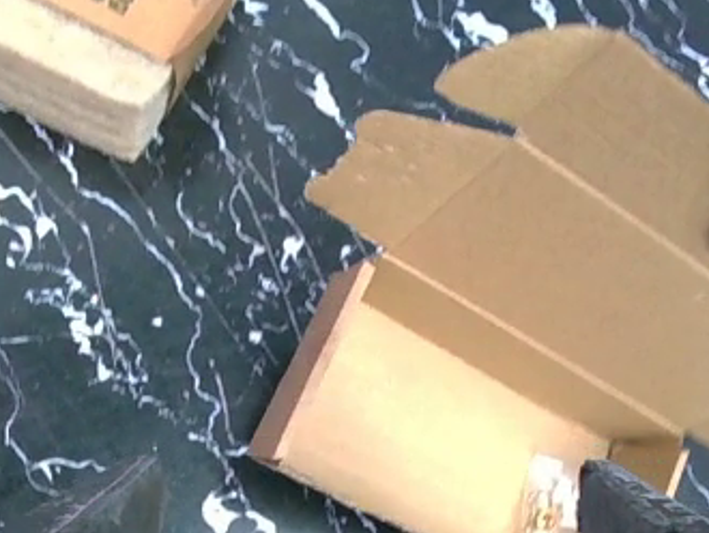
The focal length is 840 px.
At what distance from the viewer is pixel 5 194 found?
42.8cm

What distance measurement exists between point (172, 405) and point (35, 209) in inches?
4.78

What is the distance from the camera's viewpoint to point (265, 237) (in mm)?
454

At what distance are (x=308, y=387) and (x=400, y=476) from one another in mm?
87

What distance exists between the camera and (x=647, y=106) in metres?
0.253

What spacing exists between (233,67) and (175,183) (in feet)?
0.277

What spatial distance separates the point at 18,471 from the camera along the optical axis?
372 mm

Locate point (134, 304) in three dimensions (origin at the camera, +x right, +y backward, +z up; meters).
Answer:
(-0.109, -0.420, -0.019)

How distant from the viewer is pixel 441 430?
408 millimetres

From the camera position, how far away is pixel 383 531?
40.1 centimetres

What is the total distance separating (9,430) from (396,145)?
22.4 cm

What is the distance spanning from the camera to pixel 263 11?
0.517 metres

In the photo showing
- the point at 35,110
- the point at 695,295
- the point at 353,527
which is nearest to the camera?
the point at 695,295

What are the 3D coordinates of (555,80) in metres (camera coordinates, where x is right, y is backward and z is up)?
(0.060, -0.255, 0.055)

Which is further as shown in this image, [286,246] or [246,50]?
[246,50]

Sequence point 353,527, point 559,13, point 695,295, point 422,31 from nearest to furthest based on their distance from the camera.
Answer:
point 695,295 → point 353,527 → point 422,31 → point 559,13

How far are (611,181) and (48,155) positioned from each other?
0.960 ft

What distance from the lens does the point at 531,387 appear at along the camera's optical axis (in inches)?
16.36

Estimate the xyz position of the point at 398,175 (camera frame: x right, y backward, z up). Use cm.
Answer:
(1.6, -30.4, 3.2)

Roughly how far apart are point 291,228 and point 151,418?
12.8cm

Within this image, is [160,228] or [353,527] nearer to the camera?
[353,527]

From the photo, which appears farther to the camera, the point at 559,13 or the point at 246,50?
the point at 559,13

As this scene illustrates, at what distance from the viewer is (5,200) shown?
426 millimetres
